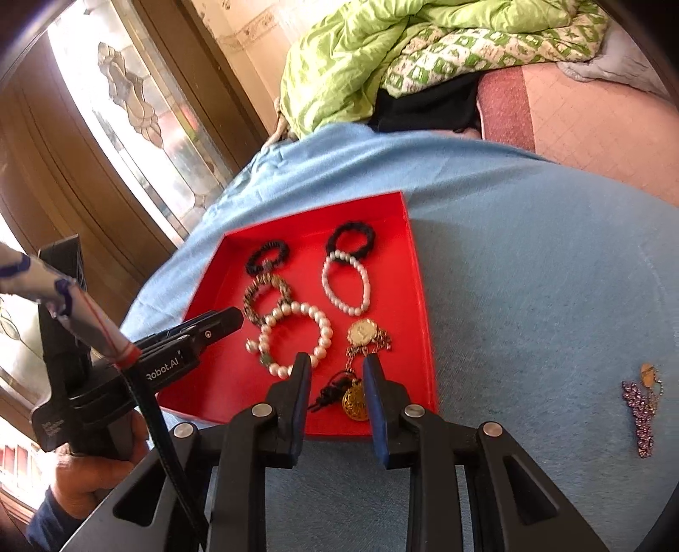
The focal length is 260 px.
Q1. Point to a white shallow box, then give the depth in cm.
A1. no white shallow box in this image

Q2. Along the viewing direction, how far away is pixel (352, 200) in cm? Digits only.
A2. 27.5

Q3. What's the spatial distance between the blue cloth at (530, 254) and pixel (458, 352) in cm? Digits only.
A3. 12.6

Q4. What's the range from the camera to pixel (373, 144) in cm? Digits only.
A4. 37.7

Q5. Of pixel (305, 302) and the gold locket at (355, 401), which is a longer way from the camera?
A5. pixel (305, 302)

